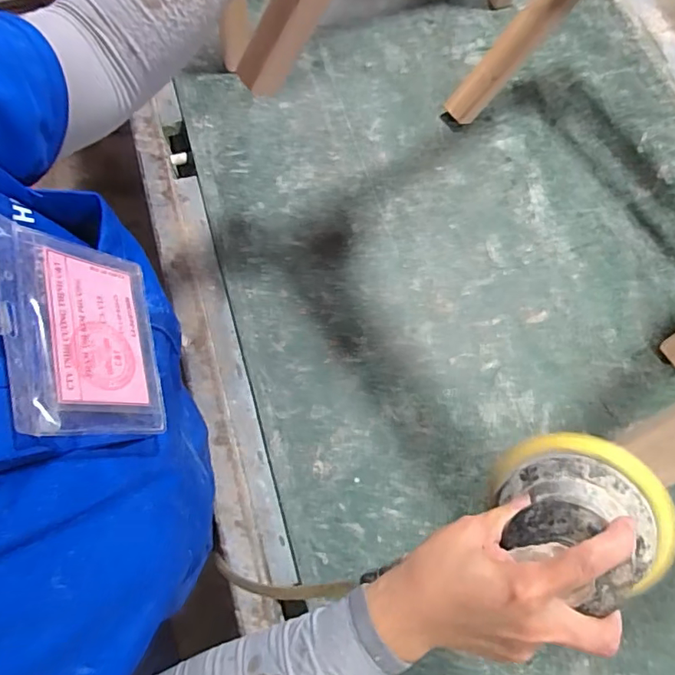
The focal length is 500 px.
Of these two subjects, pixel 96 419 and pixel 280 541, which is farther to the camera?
pixel 280 541

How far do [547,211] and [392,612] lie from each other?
67.5 centimetres

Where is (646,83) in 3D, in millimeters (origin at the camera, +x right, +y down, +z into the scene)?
(525, -432, 885)

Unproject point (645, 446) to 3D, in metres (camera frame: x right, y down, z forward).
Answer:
(0.205, 0.073, 0.339)

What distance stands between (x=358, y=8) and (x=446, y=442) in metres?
0.79

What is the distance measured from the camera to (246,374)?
2.263ft

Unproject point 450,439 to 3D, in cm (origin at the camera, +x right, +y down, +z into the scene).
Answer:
(14.8, 13.5, 66.3)

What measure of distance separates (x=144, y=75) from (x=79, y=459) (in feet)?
0.97

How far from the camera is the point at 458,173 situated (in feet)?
2.65

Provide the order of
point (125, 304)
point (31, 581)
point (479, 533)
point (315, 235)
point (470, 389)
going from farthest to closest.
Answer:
1. point (315, 235)
2. point (470, 389)
3. point (479, 533)
4. point (125, 304)
5. point (31, 581)

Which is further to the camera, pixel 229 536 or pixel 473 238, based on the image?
pixel 473 238

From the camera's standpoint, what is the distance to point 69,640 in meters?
0.21

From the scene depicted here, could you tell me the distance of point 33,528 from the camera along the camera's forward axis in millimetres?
205

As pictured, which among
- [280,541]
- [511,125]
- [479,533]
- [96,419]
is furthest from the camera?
[511,125]

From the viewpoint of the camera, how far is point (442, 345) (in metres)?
0.71

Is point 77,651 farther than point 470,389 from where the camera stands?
No

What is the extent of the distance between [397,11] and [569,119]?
0.36 meters

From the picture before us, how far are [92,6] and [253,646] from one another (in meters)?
0.45

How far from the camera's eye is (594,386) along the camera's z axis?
700 millimetres

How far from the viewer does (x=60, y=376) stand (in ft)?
0.74

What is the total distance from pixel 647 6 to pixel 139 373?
44.34 inches

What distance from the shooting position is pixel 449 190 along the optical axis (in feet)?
2.61

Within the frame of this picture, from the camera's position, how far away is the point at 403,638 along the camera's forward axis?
29.7 centimetres
